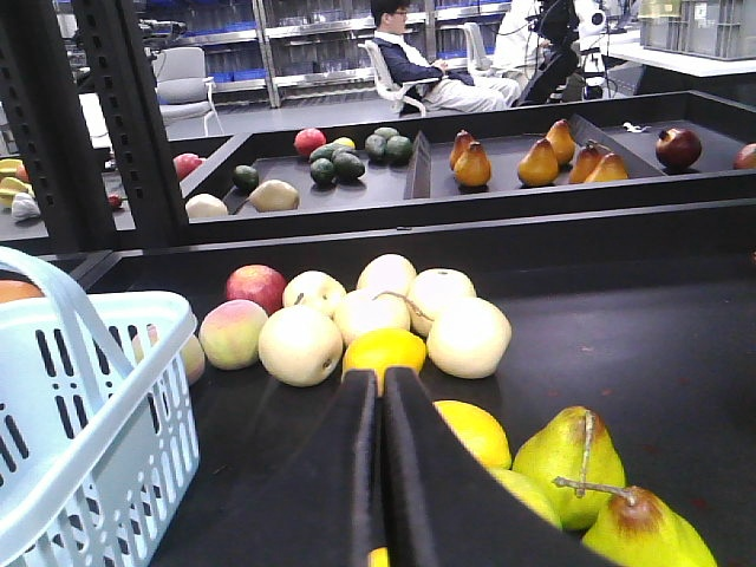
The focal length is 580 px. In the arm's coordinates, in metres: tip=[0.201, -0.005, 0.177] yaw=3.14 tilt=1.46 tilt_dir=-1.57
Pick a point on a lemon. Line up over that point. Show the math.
Lemon: at (380, 350)
Going straight down, the gripper lands: below the picture
Gap right in the picture ≈ -0.002 m
Gap up in the picture ≈ 0.362 m
Picture right, in the arm's axes = (cos(yaw), sin(yaw)) = (cos(3.14), sin(3.14)) = (-1.000, 0.002)
Picture up, in the arm's axes = (-sin(yaw), cos(yaw)) = (-0.002, -1.000)
Move = gap right * picture right + gap up * picture up = -0.002 * (-1.000, 0.002) + 0.362 * (-0.002, -1.000) = (0.001, -0.362) m
New position = tip + move = (0.201, -0.005) + (0.001, -0.362) = (0.202, -0.367) m
Distance to move = sqrt(0.001^2 + (-0.362)^2) = 0.362 m
Lined up before the move (within 0.02 m)? 0.362 >= 0.02, so no
